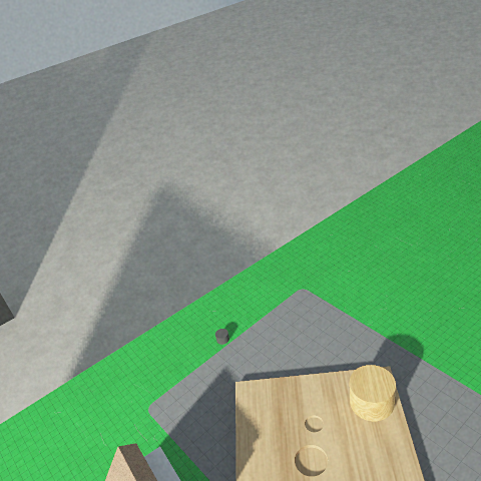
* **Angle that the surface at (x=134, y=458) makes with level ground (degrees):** 35
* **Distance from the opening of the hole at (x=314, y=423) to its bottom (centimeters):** 0.4
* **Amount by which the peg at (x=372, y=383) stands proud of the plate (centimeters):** 3.8
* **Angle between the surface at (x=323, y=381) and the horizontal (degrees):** 0
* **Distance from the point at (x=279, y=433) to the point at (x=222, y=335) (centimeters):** 18.0
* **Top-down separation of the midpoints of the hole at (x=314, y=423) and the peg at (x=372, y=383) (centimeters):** 7.8
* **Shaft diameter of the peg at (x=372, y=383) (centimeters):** 5.4
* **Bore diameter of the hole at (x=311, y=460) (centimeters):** 3.8
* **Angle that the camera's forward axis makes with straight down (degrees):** 53
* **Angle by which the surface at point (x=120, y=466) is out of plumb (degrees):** 35
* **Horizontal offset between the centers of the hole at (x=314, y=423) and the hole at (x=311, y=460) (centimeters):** 4.7
